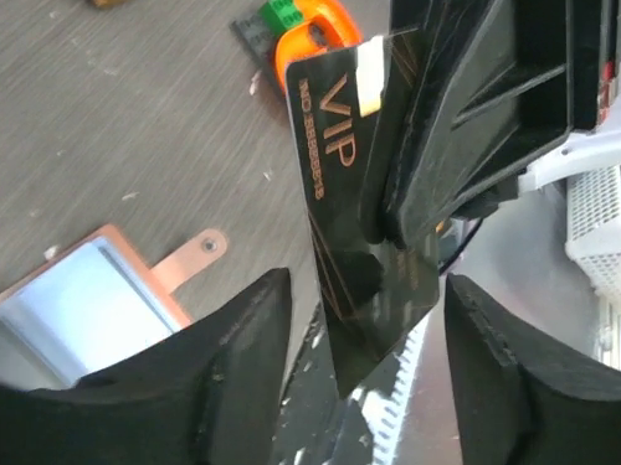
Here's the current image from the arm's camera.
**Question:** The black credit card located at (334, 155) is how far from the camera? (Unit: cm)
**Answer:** 12.1

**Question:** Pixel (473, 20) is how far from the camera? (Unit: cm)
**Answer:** 13.5

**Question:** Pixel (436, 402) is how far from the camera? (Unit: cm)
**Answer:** 53.3

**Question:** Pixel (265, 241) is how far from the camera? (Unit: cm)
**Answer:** 45.6

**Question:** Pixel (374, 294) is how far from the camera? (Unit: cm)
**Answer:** 14.1

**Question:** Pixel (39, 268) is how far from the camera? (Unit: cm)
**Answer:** 34.1

